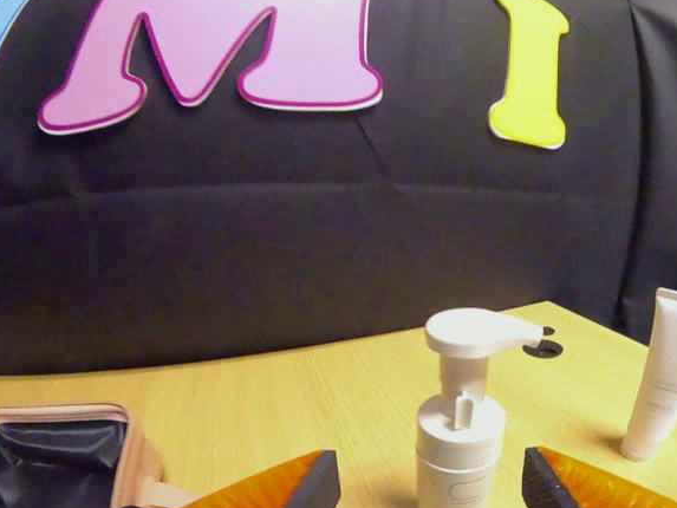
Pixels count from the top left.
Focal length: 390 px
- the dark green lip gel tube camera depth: no dark green lip gel tube in this image
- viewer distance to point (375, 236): 45.1cm
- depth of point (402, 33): 38.4cm
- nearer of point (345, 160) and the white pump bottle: the white pump bottle
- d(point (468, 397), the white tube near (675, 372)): 18.1cm
